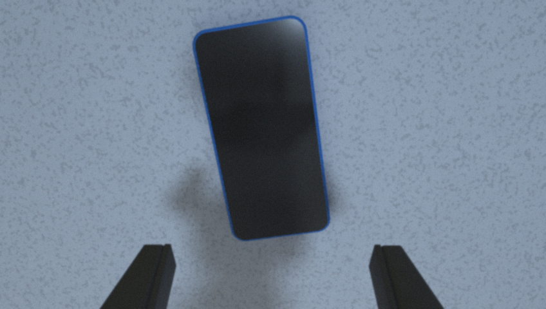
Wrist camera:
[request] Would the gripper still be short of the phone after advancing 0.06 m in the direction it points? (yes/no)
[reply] yes
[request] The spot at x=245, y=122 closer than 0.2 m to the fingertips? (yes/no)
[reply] yes
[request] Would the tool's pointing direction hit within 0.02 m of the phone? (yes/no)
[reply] no
